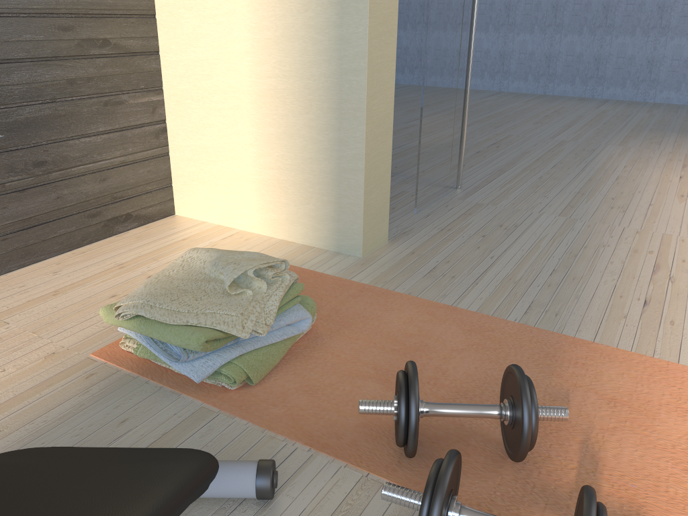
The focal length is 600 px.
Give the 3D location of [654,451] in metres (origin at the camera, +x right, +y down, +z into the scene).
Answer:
(0.60, 0.37, 1.15)

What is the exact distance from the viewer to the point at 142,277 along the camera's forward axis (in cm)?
187

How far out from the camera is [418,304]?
1713 mm

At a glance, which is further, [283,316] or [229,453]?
[283,316]

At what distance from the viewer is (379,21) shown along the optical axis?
1.82 m

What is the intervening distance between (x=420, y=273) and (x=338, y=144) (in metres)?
0.50

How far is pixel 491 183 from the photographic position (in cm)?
300

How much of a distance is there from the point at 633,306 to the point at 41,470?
1.56 m

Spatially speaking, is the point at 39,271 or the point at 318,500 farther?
the point at 39,271

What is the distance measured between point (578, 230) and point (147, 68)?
5.75ft

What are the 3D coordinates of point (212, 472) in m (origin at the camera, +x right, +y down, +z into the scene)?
(-0.19, 0.31, 0.85)

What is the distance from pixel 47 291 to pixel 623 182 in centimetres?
268

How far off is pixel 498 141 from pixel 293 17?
8.02 ft

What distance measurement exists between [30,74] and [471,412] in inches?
64.0

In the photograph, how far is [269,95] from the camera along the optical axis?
79.8 inches

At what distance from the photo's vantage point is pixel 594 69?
621 cm

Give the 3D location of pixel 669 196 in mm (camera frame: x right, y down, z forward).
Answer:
(1537, -290, 2813)

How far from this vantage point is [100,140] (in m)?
2.08

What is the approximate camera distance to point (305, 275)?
74.5 inches

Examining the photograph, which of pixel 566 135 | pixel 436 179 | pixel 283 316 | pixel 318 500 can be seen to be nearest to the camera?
pixel 318 500

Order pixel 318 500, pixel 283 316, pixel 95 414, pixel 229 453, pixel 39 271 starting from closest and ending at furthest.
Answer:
pixel 318 500
pixel 229 453
pixel 95 414
pixel 283 316
pixel 39 271

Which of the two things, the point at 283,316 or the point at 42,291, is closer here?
the point at 283,316

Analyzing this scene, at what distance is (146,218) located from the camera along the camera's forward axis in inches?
91.6
